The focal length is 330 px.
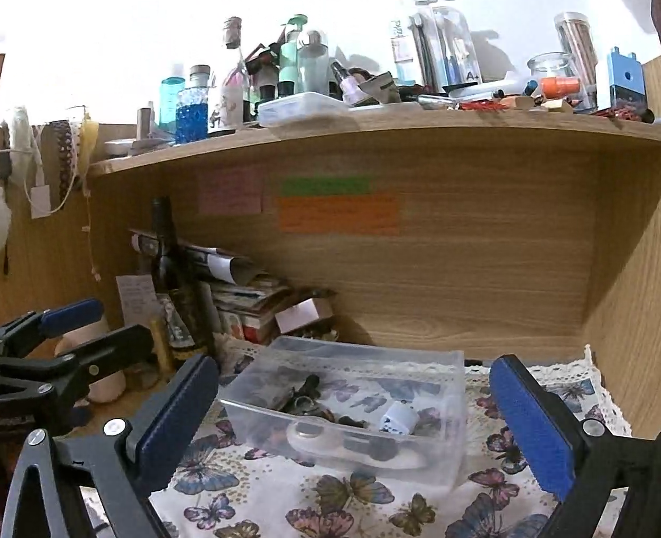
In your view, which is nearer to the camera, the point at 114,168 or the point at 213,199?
the point at 114,168

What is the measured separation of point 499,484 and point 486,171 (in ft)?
1.326

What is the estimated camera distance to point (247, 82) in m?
0.340

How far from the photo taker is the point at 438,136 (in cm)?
29.5

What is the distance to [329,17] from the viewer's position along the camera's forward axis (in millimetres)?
443

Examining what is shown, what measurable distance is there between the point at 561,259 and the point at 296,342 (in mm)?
420

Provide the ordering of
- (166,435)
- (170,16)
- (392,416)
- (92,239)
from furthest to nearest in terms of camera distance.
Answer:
(170,16), (92,239), (392,416), (166,435)

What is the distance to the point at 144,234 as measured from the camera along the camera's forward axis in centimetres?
49.8

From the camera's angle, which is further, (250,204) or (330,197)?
(250,204)

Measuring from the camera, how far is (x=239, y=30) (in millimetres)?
323

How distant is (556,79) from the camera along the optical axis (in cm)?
21.3

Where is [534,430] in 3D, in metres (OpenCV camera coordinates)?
(0.057, 0.047, 0.071)

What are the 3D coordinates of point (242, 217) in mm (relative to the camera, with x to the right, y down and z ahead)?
(-161, -93, 578)

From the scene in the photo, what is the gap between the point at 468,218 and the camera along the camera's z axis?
17.61 inches

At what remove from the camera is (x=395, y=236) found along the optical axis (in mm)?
494

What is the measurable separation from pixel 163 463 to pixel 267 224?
516 millimetres

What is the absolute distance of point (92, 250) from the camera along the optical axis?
44.1 cm

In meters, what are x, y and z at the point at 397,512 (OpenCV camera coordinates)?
(0.059, 0.229, 0.240)

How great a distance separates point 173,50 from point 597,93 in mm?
800

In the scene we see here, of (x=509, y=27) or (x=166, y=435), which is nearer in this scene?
(x=166, y=435)

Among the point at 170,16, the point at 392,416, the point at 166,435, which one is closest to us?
the point at 166,435

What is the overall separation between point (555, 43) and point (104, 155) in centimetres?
74.7

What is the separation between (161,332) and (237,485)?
30.7cm
